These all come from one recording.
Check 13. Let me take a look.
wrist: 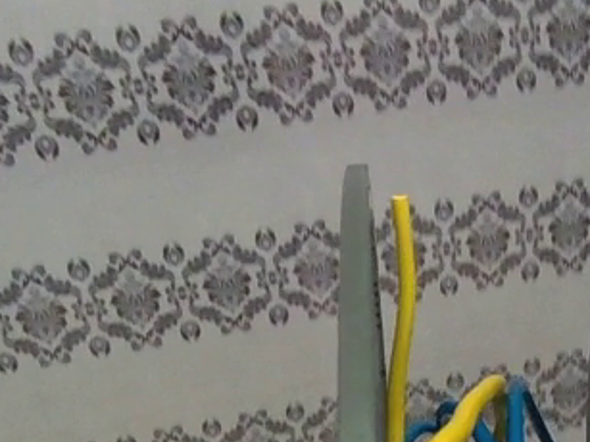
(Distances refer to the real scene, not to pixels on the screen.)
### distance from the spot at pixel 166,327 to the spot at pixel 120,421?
7.9 cm

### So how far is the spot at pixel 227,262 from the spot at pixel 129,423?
13.7 cm

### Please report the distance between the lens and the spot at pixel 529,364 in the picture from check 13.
54.8 cm

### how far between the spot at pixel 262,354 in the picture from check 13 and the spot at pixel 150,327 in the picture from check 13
7.7 cm

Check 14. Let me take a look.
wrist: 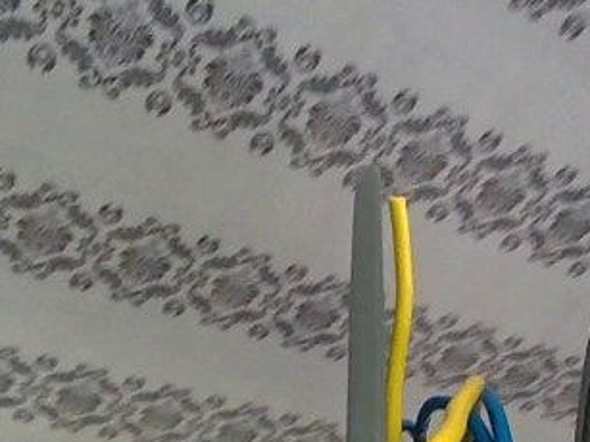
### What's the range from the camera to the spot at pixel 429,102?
42.2 cm

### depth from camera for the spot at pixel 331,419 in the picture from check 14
57.9 cm

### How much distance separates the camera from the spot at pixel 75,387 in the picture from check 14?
53.2 cm

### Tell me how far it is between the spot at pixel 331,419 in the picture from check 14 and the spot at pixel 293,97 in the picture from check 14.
27.7 cm

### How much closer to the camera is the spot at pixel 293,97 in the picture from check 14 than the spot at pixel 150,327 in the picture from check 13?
9.6 cm

